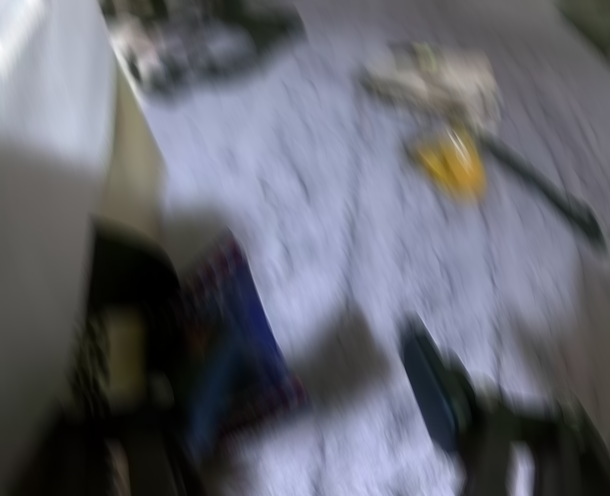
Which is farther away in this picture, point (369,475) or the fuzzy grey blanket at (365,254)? the fuzzy grey blanket at (365,254)
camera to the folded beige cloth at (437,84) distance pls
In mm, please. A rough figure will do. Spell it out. one hundred ninety-two millimetres
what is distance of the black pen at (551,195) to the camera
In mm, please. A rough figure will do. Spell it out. one hundred eighty-eight millimetres
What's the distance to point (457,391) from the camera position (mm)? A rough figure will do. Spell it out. seventy-three millimetres
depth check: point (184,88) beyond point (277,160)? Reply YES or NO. YES
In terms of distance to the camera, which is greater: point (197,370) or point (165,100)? point (165,100)
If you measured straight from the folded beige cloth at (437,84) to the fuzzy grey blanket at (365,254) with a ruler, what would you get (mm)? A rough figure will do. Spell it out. one hundred thirty-six millimetres
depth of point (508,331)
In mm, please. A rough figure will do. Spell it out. one hundred fifty-six millimetres
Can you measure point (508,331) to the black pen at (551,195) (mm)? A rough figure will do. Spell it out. one hundred seventeen millimetres
